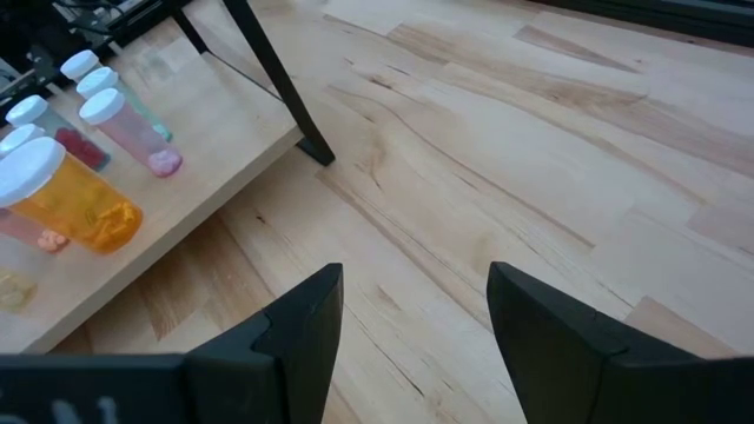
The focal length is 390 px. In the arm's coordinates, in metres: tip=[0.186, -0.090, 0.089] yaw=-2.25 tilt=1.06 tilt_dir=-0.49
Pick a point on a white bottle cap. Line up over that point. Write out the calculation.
White bottle cap: at (100, 107)
Spot straight below the gripper: (468, 375)
Offset right in the image: about -0.187 m
Offset up in the image: about 0.144 m
Image right, in the arm's axes = (cos(yaw), sin(yaw)) = (cos(-2.25), sin(-2.25)) = (-0.628, -0.778)
Image up, in the arm's axes = (-sin(yaw), cos(yaw)) = (0.778, -0.628)
Move = offset right * image right + offset up * image up = -0.187 * (-0.628, -0.778) + 0.144 * (0.778, -0.628) = (0.229, 0.055) m
Goal = tip + move = (0.186, -0.090) + (0.229, 0.055) = (0.415, -0.035) m
Distance to move = sqrt(0.229^2 + 0.055^2) = 0.236 m
Lined up already (within 0.02 m)? 0.236 >= 0.02, so no
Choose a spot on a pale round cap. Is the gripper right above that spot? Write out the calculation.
Pale round cap: at (100, 80)
Spot straight below the gripper: (468, 375)
Offset right in the image: about -0.204 m
Offset up in the image: about 0.177 m
Image right, in the arm's axes = (cos(yaw), sin(yaw)) = (cos(-2.25), sin(-2.25)) = (-0.628, -0.778)
Image up, in the arm's axes = (-sin(yaw), cos(yaw)) = (0.778, -0.628)
Move = offset right * image right + offset up * image up = -0.204 * (-0.628, -0.778) + 0.177 * (0.778, -0.628) = (0.266, 0.048) m
Goal = tip + move = (0.186, -0.090) + (0.266, 0.048) = (0.452, -0.042) m
Distance to move = sqrt(0.266^2 + 0.048^2) = 0.270 m
Lined up (within 0.02 m)? 0.270 >= 0.02, so no
